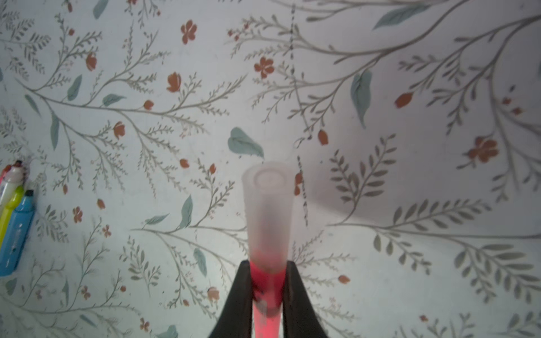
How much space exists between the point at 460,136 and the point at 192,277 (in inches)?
8.34

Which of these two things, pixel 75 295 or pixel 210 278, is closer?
pixel 210 278

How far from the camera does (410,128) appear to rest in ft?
0.370

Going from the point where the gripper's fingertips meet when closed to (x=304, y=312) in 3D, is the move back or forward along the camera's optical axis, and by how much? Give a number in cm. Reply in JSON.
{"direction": "back", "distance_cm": 3.2}

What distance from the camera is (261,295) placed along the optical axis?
3.18 inches

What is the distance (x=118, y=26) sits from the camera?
0.580ft

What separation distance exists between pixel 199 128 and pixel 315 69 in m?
0.098

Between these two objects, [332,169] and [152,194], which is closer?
[332,169]

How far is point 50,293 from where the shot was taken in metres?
0.222

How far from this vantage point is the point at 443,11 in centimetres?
10.6

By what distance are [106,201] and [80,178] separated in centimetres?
4.3

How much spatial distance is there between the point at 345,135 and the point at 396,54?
0.053 m

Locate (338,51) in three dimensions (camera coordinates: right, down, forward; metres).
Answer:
(0.045, -0.069, 0.123)

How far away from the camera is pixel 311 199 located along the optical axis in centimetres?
13.1

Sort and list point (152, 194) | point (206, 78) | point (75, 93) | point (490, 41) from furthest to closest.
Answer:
point (75, 93)
point (152, 194)
point (206, 78)
point (490, 41)

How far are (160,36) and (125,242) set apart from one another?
183 millimetres

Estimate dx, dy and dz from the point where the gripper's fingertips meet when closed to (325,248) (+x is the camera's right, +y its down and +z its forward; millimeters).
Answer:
(40, 4, 35)

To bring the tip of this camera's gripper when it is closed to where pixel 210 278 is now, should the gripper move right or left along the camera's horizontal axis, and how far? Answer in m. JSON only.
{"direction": "left", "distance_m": 0.047}

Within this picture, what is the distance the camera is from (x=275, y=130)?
13.7 cm

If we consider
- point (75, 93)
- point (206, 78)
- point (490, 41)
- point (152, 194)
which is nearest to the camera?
point (490, 41)

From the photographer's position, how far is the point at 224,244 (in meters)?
0.153

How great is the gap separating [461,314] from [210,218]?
0.171 metres

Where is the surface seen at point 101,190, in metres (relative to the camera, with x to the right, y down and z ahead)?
(-0.170, 0.025, 0.191)

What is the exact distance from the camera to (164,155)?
0.167 meters

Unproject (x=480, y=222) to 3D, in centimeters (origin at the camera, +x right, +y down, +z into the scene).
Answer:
(11.8, 3.0, 10.5)

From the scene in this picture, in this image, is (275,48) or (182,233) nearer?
(275,48)

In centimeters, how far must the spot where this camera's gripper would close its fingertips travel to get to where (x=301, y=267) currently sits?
5.1
